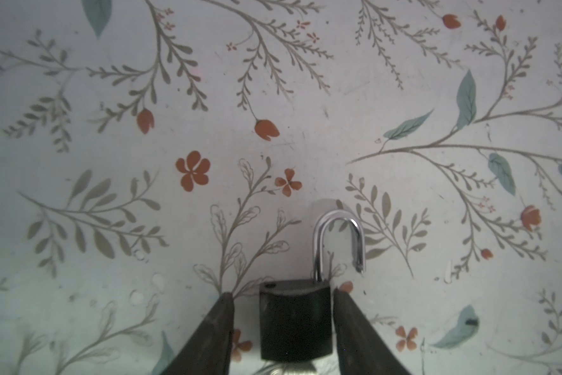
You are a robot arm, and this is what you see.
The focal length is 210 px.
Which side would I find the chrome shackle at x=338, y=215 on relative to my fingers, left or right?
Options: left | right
right
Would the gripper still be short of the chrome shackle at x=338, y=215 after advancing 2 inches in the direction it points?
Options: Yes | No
No
